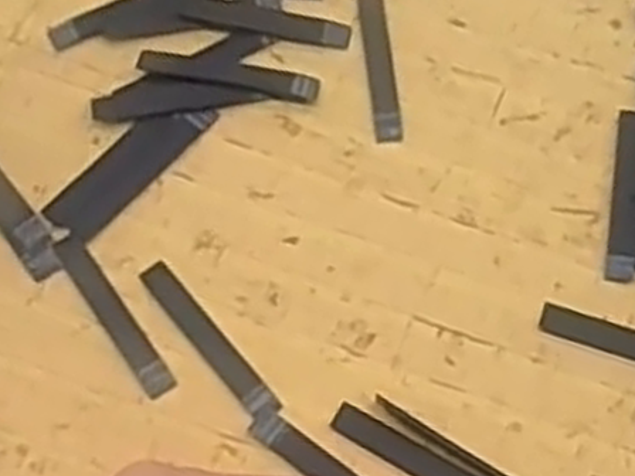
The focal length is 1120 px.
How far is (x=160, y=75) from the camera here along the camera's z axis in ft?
1.256

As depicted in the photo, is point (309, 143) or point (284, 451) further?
point (309, 143)

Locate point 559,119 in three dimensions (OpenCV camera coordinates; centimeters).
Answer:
(8.1, -4.0, 37.3)

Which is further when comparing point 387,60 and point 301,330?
point 387,60

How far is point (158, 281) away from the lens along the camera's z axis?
1.153 feet

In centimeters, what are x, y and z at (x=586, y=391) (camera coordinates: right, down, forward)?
(8.1, 4.6, 33.3)

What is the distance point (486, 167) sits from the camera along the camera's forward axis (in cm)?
36.6

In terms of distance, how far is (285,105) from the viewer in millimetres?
377

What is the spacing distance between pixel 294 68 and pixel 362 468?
0.139 m

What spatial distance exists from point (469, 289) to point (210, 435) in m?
0.091

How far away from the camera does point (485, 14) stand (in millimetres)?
392

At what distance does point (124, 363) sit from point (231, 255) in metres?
0.047

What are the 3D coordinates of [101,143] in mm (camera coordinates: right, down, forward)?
(-70, -31, 372)

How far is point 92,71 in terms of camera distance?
38.6 centimetres

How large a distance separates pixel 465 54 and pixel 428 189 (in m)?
0.054

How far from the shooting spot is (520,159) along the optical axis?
1.206 feet

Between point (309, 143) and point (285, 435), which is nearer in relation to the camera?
point (285, 435)

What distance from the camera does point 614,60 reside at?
0.382 meters

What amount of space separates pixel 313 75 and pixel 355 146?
0.030m

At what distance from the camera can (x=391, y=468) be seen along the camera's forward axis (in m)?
0.324
